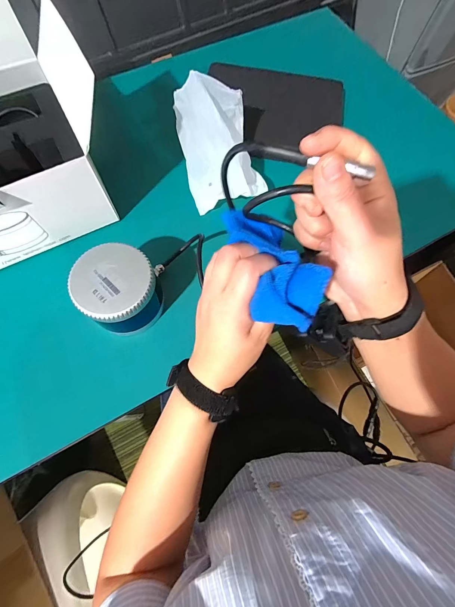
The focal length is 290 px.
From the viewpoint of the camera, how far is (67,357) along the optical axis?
550mm

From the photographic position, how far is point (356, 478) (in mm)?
244

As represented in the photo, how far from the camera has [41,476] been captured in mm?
1139

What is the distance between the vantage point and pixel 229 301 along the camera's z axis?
23.2 centimetres

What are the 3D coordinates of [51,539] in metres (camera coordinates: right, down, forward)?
(-0.349, 0.469, 0.573)

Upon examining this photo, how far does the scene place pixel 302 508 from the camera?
23.0 centimetres

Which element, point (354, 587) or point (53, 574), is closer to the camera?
point (354, 587)

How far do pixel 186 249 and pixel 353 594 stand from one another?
37.7 centimetres

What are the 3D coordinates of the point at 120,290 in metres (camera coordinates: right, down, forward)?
(-0.126, -0.016, 0.340)

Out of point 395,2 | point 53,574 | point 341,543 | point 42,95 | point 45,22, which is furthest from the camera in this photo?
point 395,2

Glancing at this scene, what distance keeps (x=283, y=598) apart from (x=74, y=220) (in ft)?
1.528

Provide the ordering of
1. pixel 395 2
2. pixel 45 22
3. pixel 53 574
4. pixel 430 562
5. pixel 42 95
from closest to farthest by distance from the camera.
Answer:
pixel 430 562 < pixel 45 22 < pixel 42 95 < pixel 53 574 < pixel 395 2

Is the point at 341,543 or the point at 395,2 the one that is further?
the point at 395,2

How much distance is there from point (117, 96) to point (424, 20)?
989mm

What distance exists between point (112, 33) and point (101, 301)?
2.654 feet

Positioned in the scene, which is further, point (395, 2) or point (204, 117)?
point (395, 2)

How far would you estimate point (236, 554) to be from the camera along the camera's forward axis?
0.204m

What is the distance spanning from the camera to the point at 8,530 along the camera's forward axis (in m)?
0.523

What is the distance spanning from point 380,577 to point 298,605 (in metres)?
0.052

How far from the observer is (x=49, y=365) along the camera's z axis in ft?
1.741

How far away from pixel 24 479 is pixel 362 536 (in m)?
1.330

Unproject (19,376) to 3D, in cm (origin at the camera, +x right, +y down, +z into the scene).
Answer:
(-35.8, 12.6, 49.6)

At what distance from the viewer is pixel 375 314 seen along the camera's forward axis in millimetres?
231
